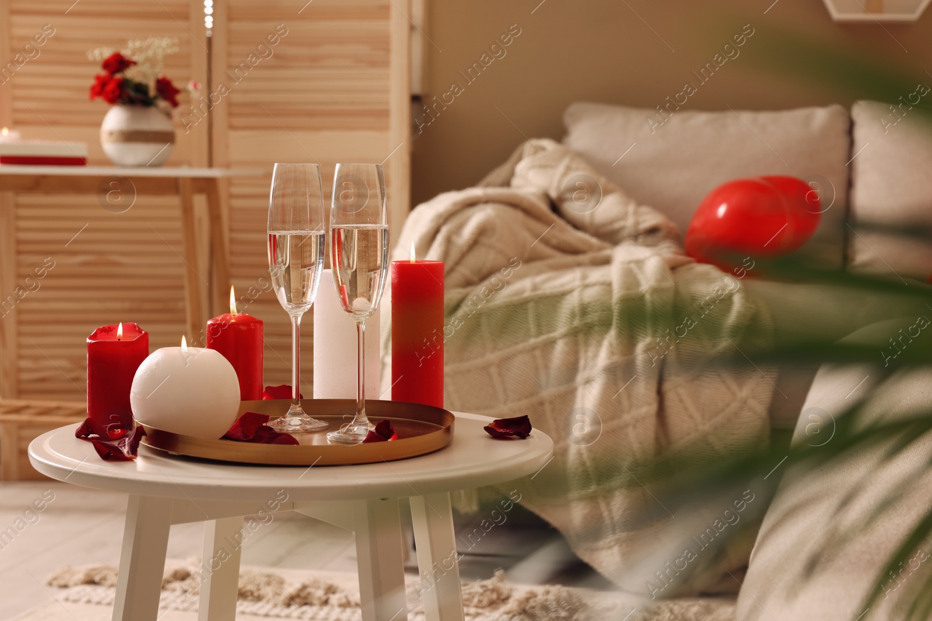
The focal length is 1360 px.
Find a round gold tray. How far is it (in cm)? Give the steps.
Location: (316, 446)
Edge pixels: (145, 443), (450, 426)
Span in the image = √((450 - 145)² + (443 - 426)²) = 305 px
Physical span ≈ 24.6 cm
Depth = focal length × physical span / span in the image = 1360 × 24.6 / 305 = 109.7 cm
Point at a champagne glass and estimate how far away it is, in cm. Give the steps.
Location: (358, 265)
Edge pixels: (355, 443), (361, 164)
Span in the image = √((361 - 355)² + (443 - 164)²) = 279 px
Physical span ≈ 23.5 cm
Depth = focal length × physical span / span in the image = 1360 × 23.5 / 279 = 114.6 cm
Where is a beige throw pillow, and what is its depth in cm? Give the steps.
Location: (717, 155)
Edge pixels: (566, 136), (846, 172)
Span in the image = √((846 - 566)² + (172 - 136)²) = 282 px
Physical span ≈ 58.7 cm
Depth = focal length × physical span / span in the image = 1360 × 58.7 / 282 = 283.1 cm
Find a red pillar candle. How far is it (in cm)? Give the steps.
Location: (417, 330)
Edge pixels: (412, 248), (417, 401)
Span in the image = √((417 - 412)² + (401 - 248)²) = 153 px
Physical span ≈ 13.9 cm
Depth = focal length × physical span / span in the image = 1360 × 13.9 / 153 = 123.6 cm
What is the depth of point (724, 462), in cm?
54.3
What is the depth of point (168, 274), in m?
2.925
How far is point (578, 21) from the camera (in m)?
3.078
